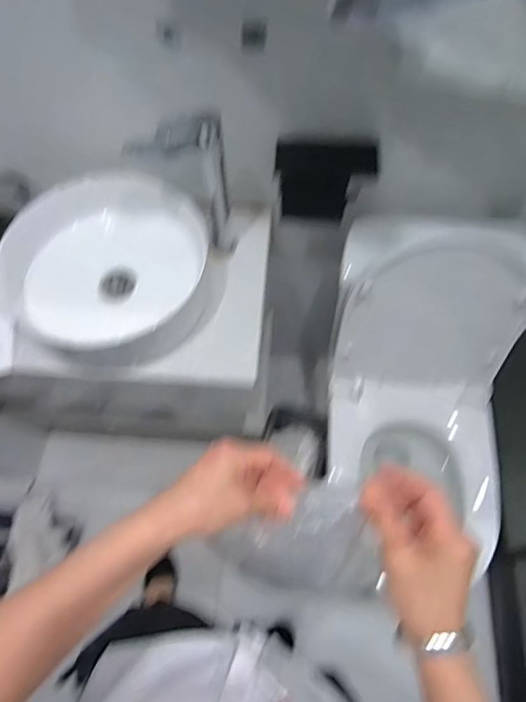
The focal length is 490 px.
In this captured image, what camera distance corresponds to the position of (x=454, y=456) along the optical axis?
3.628 ft

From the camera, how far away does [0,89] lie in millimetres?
928

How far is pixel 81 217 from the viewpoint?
2.875ft

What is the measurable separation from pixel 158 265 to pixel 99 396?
1.532 ft

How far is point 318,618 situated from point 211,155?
1.059 metres

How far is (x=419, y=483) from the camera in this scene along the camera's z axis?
0.389 metres

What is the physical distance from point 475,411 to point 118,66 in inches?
37.38

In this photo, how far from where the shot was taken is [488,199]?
0.937 metres

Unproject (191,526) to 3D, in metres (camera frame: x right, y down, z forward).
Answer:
(-0.057, 0.140, 0.395)

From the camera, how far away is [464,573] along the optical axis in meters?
0.363

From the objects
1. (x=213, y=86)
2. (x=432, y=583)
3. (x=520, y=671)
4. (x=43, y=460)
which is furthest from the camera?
(x=43, y=460)

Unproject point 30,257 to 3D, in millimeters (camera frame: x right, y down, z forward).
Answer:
(-408, -164, 866)

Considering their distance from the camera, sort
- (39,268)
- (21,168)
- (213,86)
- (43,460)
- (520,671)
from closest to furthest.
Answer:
(213,86) < (39,268) < (21,168) < (520,671) < (43,460)

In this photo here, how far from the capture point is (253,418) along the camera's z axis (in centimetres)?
119.3

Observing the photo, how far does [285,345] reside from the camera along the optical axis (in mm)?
1427

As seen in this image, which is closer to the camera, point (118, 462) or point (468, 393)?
point (468, 393)

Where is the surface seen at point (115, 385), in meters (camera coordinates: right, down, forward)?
(-0.348, 0.080, 1.165)

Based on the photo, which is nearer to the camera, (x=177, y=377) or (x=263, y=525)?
(x=263, y=525)

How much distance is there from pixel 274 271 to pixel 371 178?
0.424 m

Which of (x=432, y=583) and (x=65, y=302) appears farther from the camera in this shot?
(x=65, y=302)

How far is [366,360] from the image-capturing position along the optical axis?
1071mm

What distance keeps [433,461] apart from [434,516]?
32.44 inches

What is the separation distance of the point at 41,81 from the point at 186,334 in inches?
22.31
